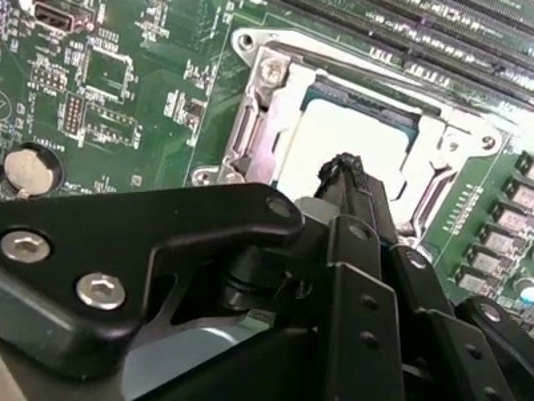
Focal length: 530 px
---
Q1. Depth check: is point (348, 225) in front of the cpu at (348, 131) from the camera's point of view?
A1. yep

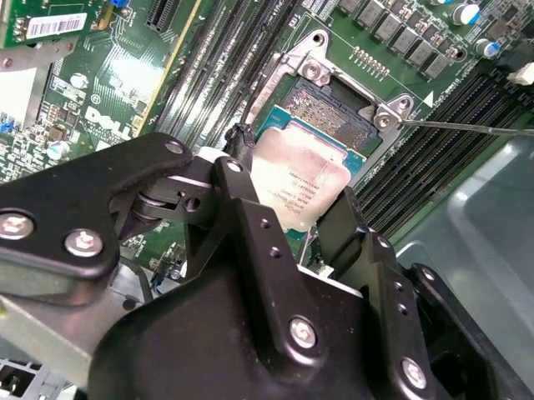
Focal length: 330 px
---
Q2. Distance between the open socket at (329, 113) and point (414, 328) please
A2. 122 mm

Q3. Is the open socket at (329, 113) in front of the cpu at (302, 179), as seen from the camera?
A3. nope

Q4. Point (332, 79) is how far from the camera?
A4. 167 mm

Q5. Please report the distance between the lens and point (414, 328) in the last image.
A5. 79 mm

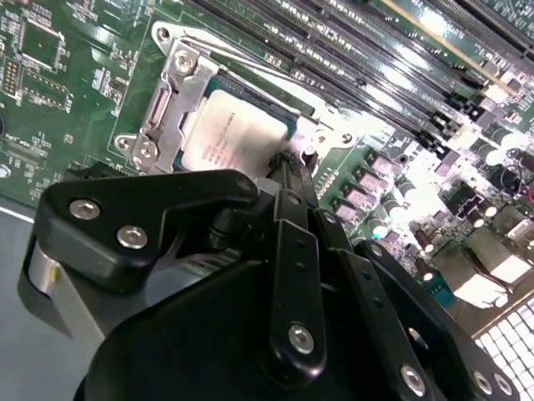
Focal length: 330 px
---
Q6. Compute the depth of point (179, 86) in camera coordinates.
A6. 146 mm

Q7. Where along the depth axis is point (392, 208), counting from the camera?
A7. 174 mm

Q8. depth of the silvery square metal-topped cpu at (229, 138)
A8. 154 mm

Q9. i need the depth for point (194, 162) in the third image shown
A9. 162 mm

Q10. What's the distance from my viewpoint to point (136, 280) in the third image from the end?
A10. 78 mm

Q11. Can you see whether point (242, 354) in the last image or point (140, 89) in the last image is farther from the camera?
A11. point (140, 89) in the last image

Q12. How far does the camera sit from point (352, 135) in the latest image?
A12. 161 mm

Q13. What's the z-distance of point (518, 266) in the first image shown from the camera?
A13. 209 mm

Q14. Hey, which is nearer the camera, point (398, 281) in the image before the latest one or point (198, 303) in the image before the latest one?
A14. point (198, 303) in the image before the latest one

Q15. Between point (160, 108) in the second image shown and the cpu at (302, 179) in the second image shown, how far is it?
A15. 81 mm

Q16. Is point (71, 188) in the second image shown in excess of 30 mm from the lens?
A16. yep

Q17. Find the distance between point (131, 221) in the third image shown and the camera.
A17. 75 mm

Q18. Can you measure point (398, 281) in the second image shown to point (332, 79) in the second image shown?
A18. 112 mm

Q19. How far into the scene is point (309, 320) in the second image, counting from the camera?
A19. 64 mm

